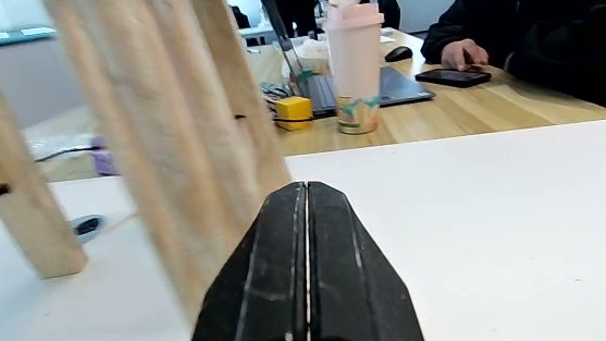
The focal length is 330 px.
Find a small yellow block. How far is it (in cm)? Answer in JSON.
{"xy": [295, 110], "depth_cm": 57.8}
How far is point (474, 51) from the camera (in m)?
0.767
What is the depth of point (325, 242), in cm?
6.6
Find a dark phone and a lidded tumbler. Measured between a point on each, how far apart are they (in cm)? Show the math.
Dark phone: pixel (456, 75), depth ≈ 73.0 cm
Lidded tumbler: pixel (356, 64), depth ≈ 47.0 cm
Difference across the image ≈ 27.2 cm
Depth difference = 73.0 - 47.0 = 26.0 cm
Straight-line distance = sqrt(difference across the image^2 + depth difference^2) = sqrt(27.2^2 + 26.0^2) = 37.6 cm
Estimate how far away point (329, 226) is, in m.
0.070
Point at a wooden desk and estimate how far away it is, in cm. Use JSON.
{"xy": [523, 110], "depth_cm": 51.4}
